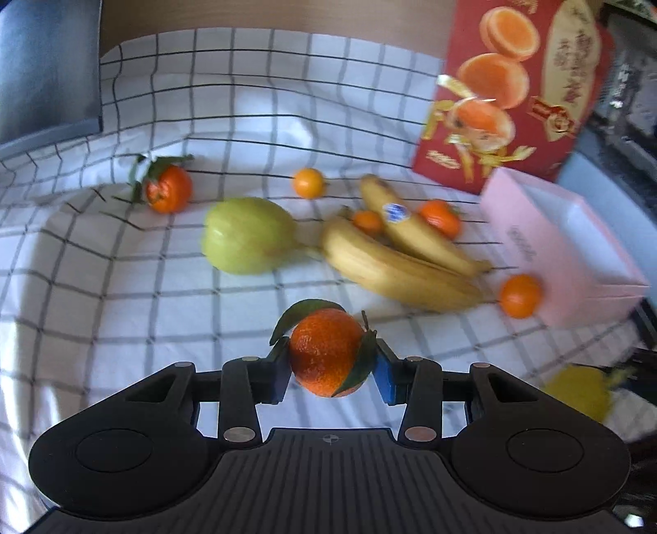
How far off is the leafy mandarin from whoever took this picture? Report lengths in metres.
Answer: 0.13
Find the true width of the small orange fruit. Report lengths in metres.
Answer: 0.03
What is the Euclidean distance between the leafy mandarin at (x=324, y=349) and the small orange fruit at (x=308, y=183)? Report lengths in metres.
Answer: 0.21
